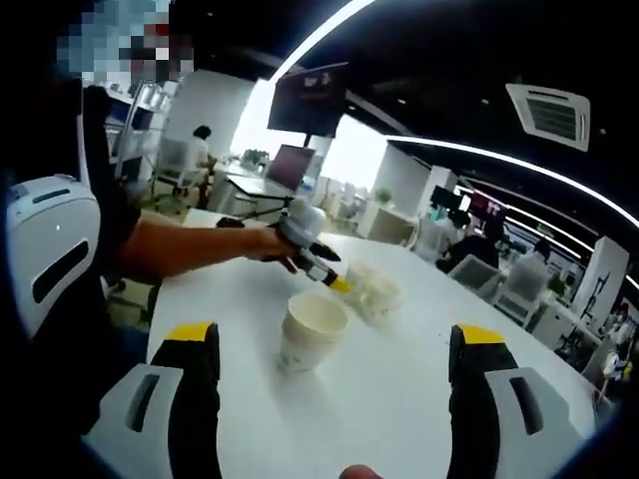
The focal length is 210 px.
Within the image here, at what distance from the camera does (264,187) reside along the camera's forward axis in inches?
39.26

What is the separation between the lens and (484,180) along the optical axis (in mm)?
5221

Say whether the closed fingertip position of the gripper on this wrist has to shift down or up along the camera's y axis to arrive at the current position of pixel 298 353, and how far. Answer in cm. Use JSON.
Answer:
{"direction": "down", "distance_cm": 8.8}

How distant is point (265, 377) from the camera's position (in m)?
0.229

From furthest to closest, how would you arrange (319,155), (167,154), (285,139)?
(319,155)
(285,139)
(167,154)

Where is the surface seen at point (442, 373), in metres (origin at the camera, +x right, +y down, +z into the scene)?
(0.229, 0.292, 0.319)

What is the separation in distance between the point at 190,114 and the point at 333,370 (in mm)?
5155

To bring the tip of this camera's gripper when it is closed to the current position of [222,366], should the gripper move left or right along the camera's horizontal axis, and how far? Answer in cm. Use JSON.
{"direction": "left", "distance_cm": 16.0}

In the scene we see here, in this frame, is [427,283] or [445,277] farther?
[445,277]

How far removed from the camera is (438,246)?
2.238 metres

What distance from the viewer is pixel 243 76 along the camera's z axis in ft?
11.455

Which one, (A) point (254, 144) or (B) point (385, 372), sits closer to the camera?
(B) point (385, 372)

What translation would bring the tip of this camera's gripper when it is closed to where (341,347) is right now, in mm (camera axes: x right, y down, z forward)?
(7, 153, 213)

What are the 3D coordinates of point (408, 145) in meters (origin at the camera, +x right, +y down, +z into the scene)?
(2.393, -2.719, 5.894)

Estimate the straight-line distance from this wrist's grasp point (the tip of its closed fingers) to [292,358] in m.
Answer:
0.154

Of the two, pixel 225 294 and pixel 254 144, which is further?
pixel 254 144

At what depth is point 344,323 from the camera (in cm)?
23.0

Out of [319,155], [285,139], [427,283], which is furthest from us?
[319,155]

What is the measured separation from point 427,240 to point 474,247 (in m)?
0.754

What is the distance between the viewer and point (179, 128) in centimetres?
329.8

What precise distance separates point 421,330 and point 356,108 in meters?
5.230

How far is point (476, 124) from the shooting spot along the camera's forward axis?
8.914 ft

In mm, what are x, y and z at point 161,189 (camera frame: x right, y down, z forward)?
(-3058, -775, 2813)

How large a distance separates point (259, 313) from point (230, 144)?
475.3cm

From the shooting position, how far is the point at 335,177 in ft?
18.499

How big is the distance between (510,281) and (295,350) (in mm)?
2397

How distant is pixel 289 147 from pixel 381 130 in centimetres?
535.0
